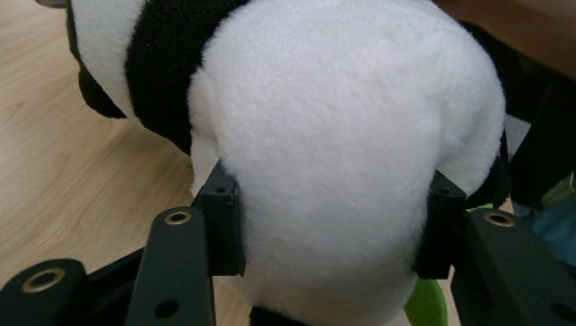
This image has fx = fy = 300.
<question>At what distance from the camera does the spot at (319, 256) appear, in centimetres? A rough figure will do.</question>
<answer>Around 8cm.</answer>
<question>At what distance from the camera does the spot at (83, 129) appear, in centimetres? A rough figure will do.</question>
<answer>Around 22cm.</answer>
<question>At what distance from the camera does the spot at (326, 95) appear, in centimetres? A rough figure will do.</question>
<answer>Around 8cm.</answer>
<question>At what distance from the camera does the spot at (304, 242) appear, in centimetres? A rough figure will do.</question>
<answer>Around 8cm.</answer>
